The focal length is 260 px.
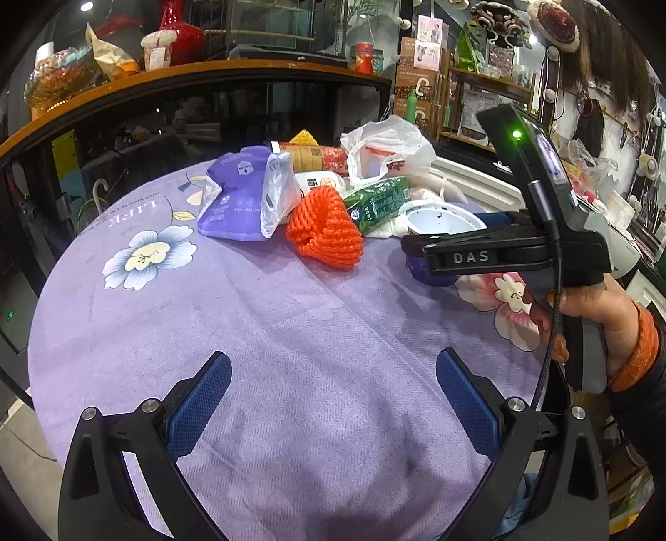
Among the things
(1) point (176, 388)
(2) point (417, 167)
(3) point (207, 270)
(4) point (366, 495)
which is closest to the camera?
(1) point (176, 388)

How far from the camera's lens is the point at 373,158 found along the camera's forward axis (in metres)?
0.30

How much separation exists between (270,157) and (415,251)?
15.1 centimetres

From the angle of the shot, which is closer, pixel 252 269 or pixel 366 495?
pixel 366 495

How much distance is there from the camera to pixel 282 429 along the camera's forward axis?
5.22 inches

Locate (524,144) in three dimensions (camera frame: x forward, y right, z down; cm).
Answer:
(9.9, 10.8, -7.7)

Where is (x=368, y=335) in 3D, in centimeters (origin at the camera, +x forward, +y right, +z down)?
(19.1, 2.6, 4.2)

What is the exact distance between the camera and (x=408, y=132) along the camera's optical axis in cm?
28.5

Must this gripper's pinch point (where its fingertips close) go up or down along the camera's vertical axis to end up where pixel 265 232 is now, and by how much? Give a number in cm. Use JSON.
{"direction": "up", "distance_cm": 7.7}

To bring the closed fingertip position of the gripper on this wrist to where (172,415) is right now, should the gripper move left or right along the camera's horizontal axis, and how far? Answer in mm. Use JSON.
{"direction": "left", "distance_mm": 51}

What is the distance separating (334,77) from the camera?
811mm

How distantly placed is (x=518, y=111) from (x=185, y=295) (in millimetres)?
296

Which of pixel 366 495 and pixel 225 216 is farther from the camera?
pixel 225 216

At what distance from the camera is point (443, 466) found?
113 millimetres

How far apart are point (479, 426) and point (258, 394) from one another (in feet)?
0.43

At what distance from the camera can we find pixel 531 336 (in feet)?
0.63

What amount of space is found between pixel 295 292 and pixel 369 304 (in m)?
0.07

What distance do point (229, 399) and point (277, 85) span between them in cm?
215.8

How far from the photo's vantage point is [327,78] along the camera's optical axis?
33.17 inches

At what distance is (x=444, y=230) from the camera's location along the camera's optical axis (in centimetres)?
24.6

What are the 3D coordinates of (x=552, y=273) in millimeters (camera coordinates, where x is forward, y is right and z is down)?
(109, 129, -4)

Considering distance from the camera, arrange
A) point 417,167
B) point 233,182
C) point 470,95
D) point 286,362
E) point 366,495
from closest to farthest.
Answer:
point 366,495 < point 286,362 < point 233,182 < point 417,167 < point 470,95

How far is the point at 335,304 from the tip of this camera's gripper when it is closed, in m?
0.09

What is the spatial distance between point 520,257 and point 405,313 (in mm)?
113

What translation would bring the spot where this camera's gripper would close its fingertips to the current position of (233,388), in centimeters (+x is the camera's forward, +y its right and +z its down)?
(2.0, -6.7, 3.8)

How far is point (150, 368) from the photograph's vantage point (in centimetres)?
14.9
